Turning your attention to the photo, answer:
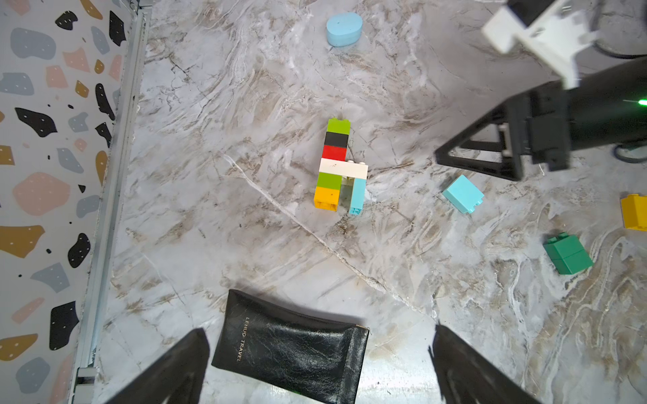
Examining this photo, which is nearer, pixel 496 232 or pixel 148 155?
pixel 496 232

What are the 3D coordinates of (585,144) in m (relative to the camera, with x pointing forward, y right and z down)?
(0.190, 0.223, -0.052)

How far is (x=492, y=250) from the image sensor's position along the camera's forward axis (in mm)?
309

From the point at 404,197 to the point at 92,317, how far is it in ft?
1.550

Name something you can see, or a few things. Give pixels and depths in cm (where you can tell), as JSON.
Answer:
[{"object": "white bar", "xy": [342, 168], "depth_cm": 30.9}, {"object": "short leg", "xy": [357, 196], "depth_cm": 30.0}, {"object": "yellow brick", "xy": [635, 211]}, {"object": "pouch", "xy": [290, 353], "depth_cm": 26.8}, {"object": "loose blue brick", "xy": [462, 193], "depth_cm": 31.2}]

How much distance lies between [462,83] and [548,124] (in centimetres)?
22.5

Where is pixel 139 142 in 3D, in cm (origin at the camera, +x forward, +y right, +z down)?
(36.3, -28.9, -10.1)

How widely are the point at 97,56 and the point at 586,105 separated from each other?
2.171 feet

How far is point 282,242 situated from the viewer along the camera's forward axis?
0.319 meters

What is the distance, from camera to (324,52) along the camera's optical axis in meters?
0.396

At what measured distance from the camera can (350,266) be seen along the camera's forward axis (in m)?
0.309

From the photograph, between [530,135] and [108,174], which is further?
[108,174]

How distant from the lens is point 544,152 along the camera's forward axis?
0.197m

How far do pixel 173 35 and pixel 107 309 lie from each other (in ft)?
1.435

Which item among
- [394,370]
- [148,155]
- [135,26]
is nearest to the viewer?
[394,370]

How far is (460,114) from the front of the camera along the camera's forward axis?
14.18 inches

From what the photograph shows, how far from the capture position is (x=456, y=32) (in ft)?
1.311

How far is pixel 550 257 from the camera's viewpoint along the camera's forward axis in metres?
0.301
